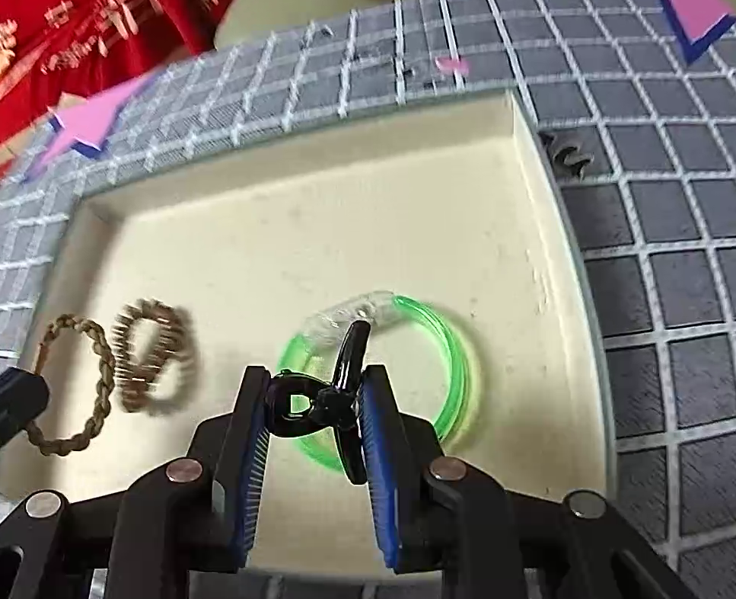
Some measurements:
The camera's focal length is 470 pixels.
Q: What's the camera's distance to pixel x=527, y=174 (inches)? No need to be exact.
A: Roughly 9 in from the viewpoint.
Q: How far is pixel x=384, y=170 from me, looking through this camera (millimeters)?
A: Around 248 mm.
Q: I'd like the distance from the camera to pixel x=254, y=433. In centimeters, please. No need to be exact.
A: 9 cm from the camera.
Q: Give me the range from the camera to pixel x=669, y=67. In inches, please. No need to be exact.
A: The depth is 9 in.
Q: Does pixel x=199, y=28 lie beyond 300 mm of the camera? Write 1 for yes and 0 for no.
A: 1
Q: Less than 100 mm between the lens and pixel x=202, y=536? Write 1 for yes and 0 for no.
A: 1
